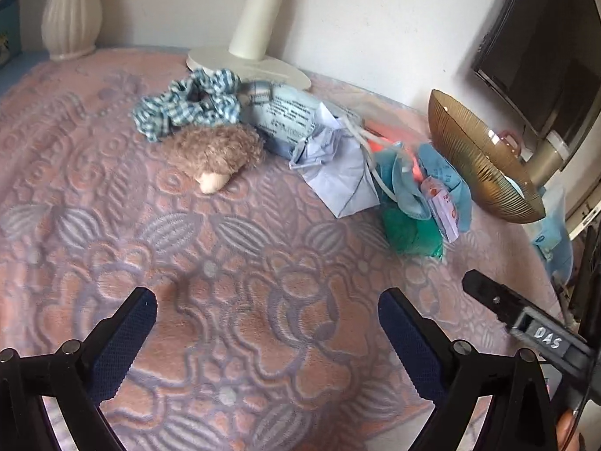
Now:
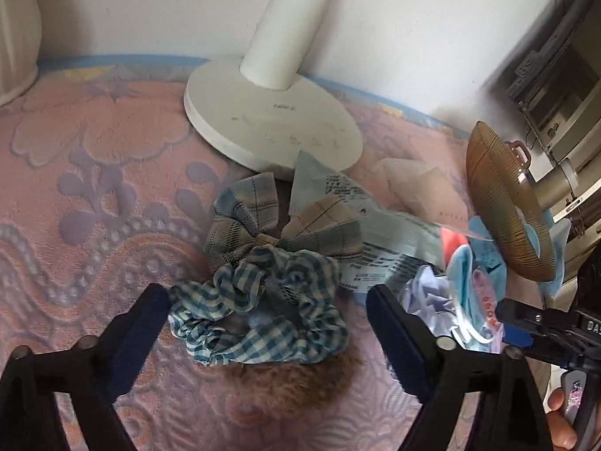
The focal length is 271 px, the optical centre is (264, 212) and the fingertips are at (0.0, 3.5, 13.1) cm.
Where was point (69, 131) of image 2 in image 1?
[114, 64]
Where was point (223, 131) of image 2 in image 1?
[210, 68]
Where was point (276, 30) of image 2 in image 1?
[248, 20]
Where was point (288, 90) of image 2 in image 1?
[261, 61]
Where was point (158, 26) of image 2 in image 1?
[177, 25]
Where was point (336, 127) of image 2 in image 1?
[292, 78]
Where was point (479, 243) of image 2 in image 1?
[431, 160]
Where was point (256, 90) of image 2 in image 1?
[236, 58]
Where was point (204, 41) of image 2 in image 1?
[208, 37]
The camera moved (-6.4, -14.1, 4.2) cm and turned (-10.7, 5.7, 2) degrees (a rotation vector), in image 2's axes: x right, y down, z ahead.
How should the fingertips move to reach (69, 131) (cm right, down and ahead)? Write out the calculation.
Match in image 1: (114, 64)
Lens distortion: too large to triangulate
Depth ≈ 14.0 cm
Right of the camera ≈ -13.1 cm
Down from the camera ≈ -5.4 cm
From the fingertips = (right, down, depth) - fingertips = (-13.1, -5.4, 14.0) - (0.0, 3.5, 13.1) = (-13.1, -8.9, 0.9) cm
Between the fingers? no
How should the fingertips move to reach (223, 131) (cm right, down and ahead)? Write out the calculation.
Match in image 1: (210, 68)
Lens distortion: too large to triangulate
Depth ≈ 16.6 cm
Right of the camera ≈ -2.6 cm
Down from the camera ≈ -5.1 cm
From the fingertips = (right, down, depth) - fingertips = (-2.6, -5.1, 16.6) - (0.0, 3.5, 13.1) = (-2.6, -8.6, 3.5) cm
Between the fingers? no
